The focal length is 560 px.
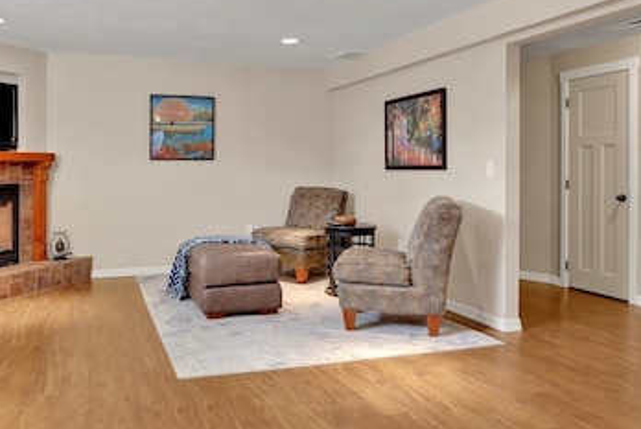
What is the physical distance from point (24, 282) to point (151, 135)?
6.82 ft

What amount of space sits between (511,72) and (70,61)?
4431mm

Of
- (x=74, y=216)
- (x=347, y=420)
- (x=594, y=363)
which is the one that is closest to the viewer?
(x=347, y=420)

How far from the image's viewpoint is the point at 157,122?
622 centimetres

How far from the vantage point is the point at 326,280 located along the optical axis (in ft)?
20.4

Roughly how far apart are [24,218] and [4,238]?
10.7 inches

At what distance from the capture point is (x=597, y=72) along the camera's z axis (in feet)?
18.3

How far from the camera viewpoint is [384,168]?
19.6ft

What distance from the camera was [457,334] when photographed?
429cm

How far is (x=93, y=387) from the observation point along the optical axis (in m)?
3.05

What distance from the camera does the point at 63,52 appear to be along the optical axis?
565 cm

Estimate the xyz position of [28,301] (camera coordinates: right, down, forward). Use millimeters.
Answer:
(-2647, 772, 4934)

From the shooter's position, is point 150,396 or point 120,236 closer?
point 150,396

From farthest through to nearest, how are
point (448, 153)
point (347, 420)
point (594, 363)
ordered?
1. point (448, 153)
2. point (594, 363)
3. point (347, 420)

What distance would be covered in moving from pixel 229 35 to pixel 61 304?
2853mm

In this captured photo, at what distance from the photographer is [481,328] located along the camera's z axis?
4493 mm

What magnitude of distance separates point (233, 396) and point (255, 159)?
4122 millimetres

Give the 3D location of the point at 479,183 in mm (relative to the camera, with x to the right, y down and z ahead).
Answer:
(1232, -268, 4586)

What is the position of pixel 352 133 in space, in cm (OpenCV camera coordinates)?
(35, -98, 666)

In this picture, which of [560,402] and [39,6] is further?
[39,6]

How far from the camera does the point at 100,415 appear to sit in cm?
272

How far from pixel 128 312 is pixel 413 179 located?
2853mm

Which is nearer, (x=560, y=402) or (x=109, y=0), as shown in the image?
(x=560, y=402)
